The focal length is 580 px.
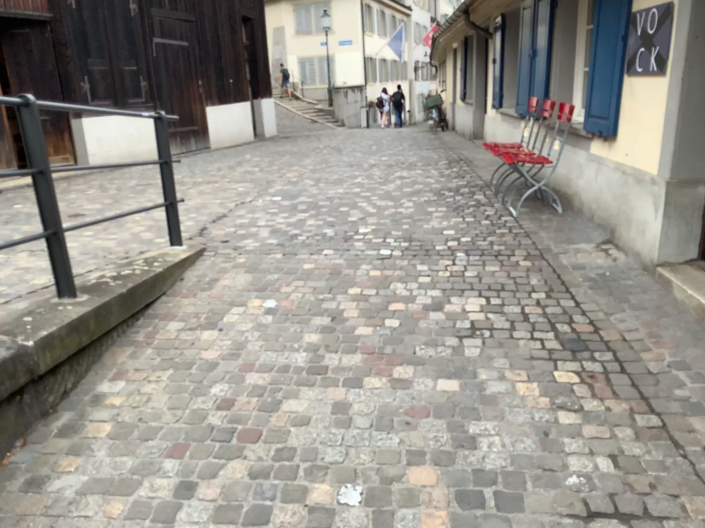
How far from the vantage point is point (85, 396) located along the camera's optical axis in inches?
101

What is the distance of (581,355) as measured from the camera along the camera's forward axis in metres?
2.71

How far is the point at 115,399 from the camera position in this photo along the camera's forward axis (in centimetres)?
254

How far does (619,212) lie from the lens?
3801 millimetres

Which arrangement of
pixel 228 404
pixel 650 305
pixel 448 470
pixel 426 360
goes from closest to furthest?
1. pixel 448 470
2. pixel 228 404
3. pixel 426 360
4. pixel 650 305

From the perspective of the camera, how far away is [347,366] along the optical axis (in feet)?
8.94

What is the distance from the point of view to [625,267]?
361 centimetres

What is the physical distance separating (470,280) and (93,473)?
94.3 inches

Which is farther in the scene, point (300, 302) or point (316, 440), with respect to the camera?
point (300, 302)

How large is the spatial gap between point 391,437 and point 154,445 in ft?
3.00

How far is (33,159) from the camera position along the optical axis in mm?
2697

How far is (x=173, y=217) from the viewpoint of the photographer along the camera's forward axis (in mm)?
4289

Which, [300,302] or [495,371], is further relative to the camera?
[300,302]

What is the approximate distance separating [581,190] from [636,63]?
120cm

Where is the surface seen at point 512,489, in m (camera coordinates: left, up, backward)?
(-0.55, -0.75, -1.92)

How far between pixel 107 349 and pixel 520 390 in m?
2.05

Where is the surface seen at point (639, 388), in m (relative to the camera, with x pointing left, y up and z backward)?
(-1.23, -0.52, -2.43)

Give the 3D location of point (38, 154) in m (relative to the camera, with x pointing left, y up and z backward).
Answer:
(1.44, 0.52, -2.69)

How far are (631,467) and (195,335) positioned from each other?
2124mm

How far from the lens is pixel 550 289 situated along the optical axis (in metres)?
3.44

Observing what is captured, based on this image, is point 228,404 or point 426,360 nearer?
point 228,404

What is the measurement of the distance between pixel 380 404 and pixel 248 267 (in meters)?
1.92

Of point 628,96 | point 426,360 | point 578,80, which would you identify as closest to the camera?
point 426,360
